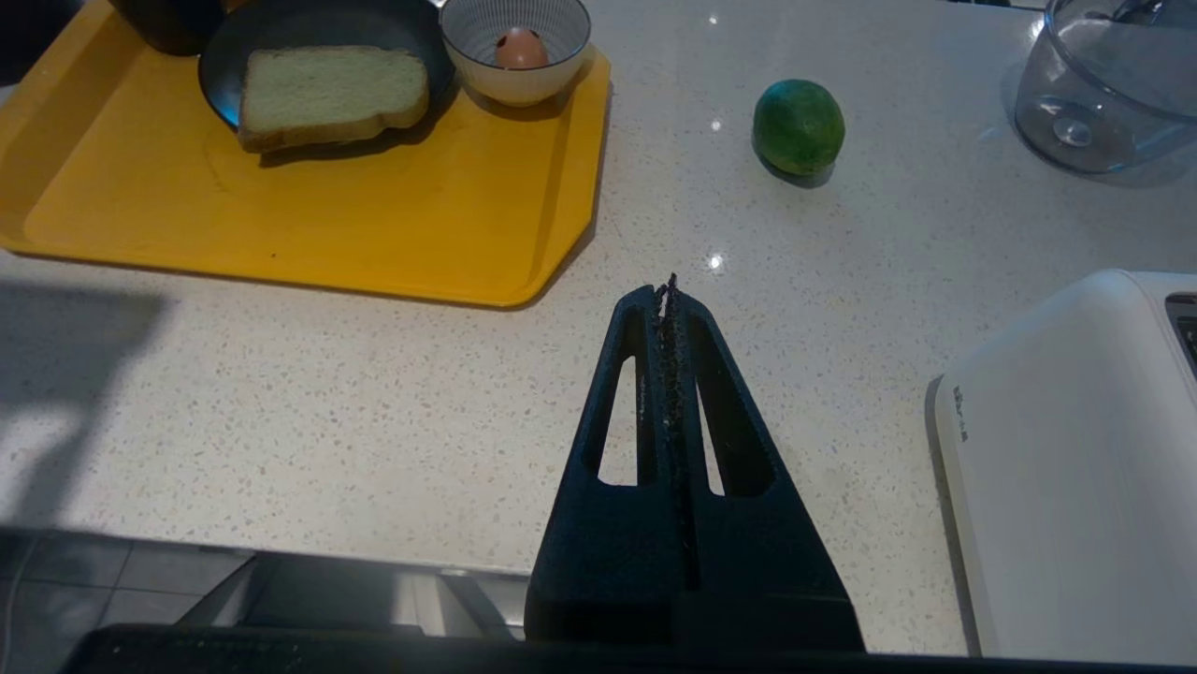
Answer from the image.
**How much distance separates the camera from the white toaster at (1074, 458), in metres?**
Estimated at 0.272 metres.

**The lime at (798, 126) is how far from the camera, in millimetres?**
Close to 442 millimetres.

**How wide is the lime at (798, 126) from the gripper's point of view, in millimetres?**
It measures about 71 millimetres.

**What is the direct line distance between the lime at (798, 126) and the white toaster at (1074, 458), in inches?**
~10.9 inches

